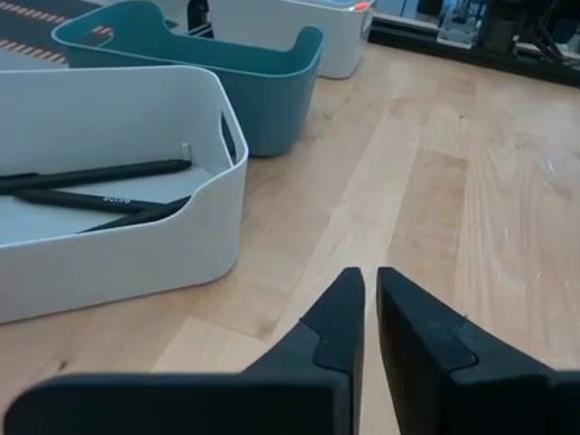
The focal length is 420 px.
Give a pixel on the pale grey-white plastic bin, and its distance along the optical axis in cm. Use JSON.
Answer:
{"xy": [67, 259], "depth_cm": 20.6}

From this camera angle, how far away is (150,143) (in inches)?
12.66

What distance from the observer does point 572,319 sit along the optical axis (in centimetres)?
24.2

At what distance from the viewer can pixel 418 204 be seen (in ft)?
1.064

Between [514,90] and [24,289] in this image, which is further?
[514,90]

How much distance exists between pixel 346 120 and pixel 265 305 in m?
0.245

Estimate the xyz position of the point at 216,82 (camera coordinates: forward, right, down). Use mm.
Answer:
(282, -47, -88)

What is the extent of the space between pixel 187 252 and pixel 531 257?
0.230 m

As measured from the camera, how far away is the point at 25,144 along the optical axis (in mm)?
299

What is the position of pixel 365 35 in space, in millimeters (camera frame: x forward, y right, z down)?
(524, 95, -229)

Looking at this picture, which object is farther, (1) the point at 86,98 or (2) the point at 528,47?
(2) the point at 528,47

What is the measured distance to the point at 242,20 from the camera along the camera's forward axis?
0.496 meters

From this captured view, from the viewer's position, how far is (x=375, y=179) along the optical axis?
13.67 inches

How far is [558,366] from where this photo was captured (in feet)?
0.715

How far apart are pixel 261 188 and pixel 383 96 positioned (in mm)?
231

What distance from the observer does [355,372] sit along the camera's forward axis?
0.068m

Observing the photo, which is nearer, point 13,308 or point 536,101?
point 13,308

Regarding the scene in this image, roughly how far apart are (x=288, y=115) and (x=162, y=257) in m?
0.157
